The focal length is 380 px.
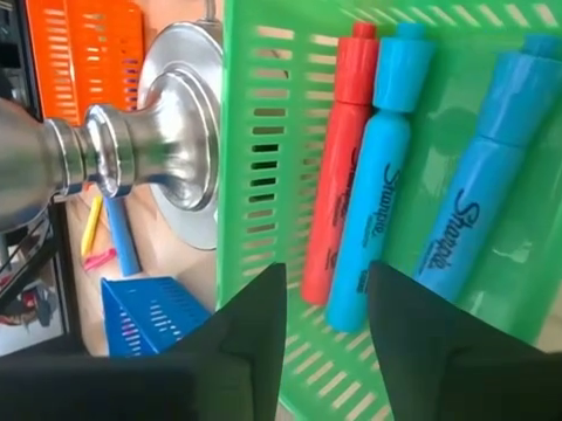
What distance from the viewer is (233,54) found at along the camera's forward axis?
0.132 m

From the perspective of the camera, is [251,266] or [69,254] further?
[69,254]

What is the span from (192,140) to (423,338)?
0.149m

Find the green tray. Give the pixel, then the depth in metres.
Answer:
[255,152], 0.152 metres

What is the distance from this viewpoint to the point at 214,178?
0.195 meters

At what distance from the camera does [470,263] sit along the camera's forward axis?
0.413ft

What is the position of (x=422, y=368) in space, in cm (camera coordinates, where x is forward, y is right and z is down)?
(7.1, 2.7, 3.0)

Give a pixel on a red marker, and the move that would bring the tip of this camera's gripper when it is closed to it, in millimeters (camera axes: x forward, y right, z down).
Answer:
(336, 176), offset (45, 9, -33)

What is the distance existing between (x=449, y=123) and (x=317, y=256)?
76 millimetres

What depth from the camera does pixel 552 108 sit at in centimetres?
10.5

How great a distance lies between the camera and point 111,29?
301mm

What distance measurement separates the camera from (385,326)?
87mm

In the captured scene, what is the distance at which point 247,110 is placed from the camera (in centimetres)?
14.3

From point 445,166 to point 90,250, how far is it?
528mm

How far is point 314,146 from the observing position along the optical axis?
164 millimetres

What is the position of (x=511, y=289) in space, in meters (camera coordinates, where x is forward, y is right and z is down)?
(0.124, 0.077, 0.027)

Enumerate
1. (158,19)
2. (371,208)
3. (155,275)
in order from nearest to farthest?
(371,208), (158,19), (155,275)

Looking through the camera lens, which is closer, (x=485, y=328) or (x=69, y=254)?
(x=485, y=328)

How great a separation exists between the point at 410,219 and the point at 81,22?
0.329 m
